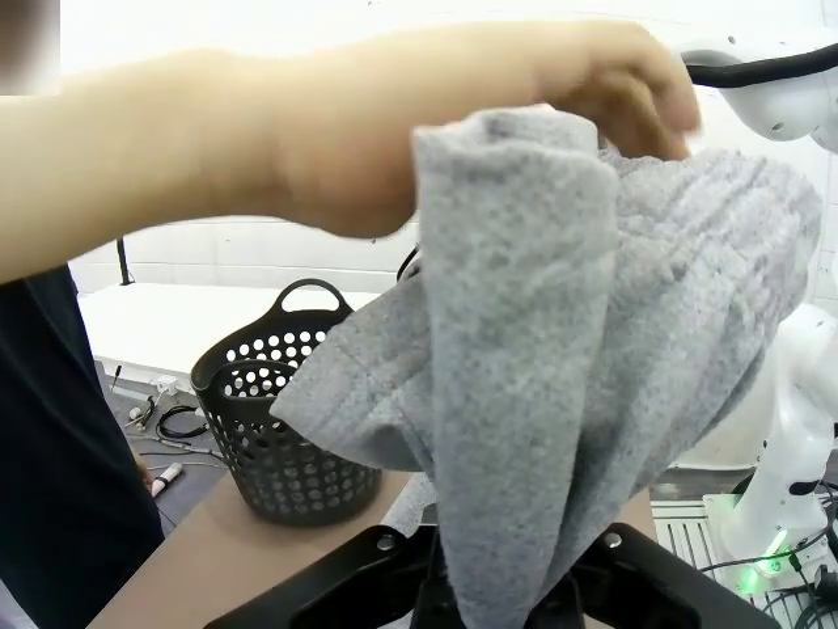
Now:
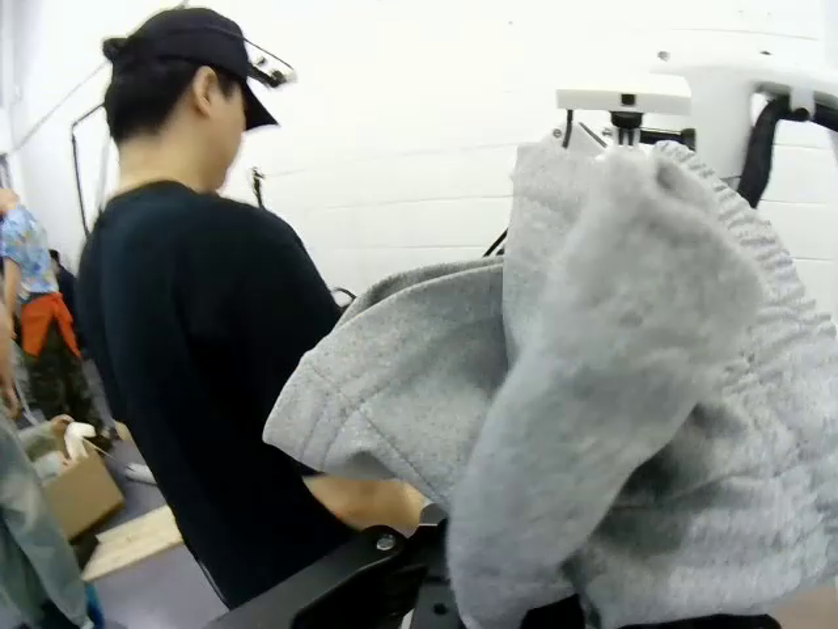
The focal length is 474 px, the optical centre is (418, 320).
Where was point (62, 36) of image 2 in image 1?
out of view
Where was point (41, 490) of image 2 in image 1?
out of view
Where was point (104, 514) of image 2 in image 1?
out of view
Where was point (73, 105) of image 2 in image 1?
out of view
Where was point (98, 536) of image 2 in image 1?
out of view
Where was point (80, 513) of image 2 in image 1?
out of view
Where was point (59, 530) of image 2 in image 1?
out of view
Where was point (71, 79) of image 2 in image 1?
out of view
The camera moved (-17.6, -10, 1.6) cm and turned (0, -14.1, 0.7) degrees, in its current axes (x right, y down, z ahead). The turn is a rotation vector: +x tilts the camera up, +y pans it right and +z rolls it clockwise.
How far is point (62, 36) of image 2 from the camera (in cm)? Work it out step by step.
Match in image 1: out of view, so can't triangulate
Depth ≈ 253.3 cm
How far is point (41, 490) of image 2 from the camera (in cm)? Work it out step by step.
Match in image 1: out of view, so can't triangulate
Depth ≈ 126.5 cm
